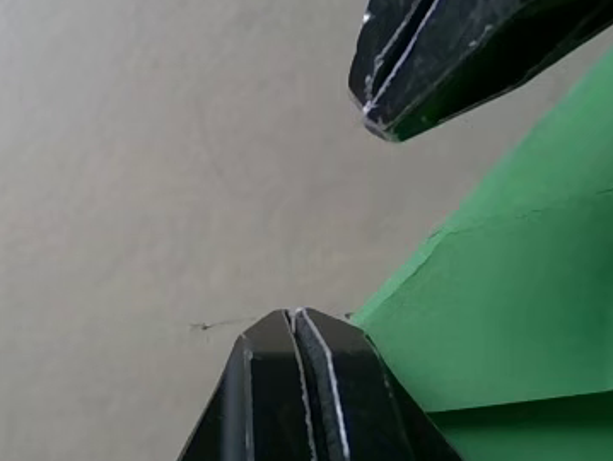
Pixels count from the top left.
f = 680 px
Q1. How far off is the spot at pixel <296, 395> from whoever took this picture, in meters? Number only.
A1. 0.069

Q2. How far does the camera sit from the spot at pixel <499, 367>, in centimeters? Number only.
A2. 9.3

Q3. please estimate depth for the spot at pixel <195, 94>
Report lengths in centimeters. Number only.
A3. 13.7

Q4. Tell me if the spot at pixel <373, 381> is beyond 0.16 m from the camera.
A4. No.

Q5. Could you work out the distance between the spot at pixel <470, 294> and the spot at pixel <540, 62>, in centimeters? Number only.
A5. 3.4

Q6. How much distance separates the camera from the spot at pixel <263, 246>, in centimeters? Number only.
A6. 11.7

